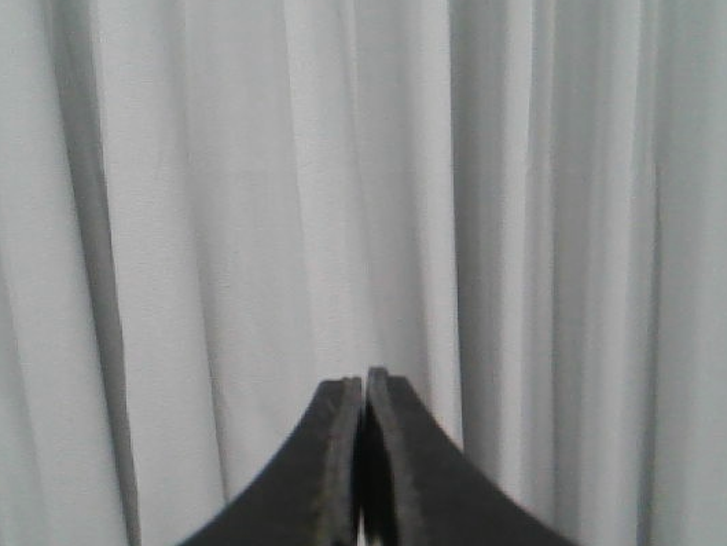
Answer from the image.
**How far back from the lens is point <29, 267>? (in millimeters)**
~618 mm

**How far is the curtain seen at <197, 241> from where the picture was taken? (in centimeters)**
~64.4 cm

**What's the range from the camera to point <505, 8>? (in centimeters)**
~64.4 cm

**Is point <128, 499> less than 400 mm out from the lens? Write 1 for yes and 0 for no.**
0

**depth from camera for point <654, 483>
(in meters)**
~0.735 m

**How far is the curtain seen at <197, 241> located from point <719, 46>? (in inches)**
~21.3 in

